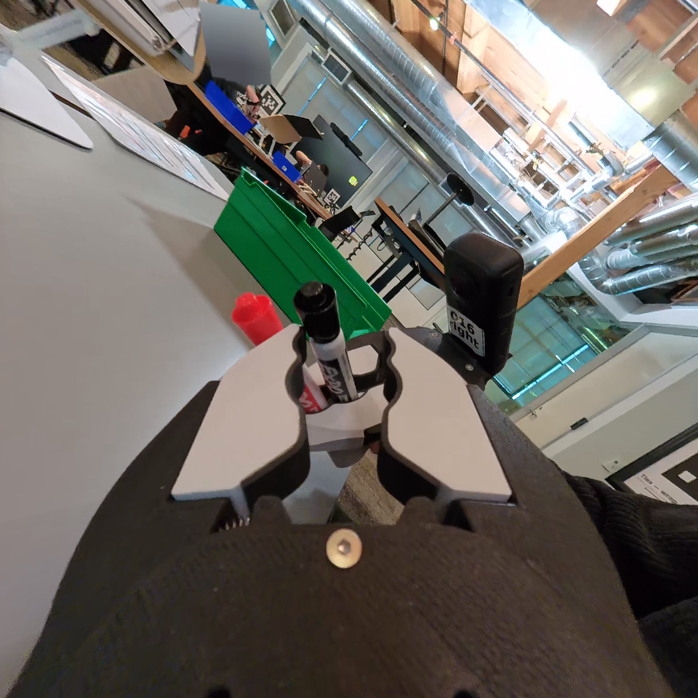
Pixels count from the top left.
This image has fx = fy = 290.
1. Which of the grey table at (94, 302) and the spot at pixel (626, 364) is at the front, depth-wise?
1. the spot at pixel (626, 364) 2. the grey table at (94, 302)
2
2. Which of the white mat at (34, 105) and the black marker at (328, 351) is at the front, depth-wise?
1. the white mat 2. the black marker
2
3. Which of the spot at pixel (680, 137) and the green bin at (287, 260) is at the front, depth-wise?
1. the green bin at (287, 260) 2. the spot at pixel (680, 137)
1
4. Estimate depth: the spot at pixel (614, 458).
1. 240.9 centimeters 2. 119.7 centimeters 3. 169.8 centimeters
1
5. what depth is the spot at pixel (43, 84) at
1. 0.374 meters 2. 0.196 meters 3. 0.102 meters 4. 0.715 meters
1
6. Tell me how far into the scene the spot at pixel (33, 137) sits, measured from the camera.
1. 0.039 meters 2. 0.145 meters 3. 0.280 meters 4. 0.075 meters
3
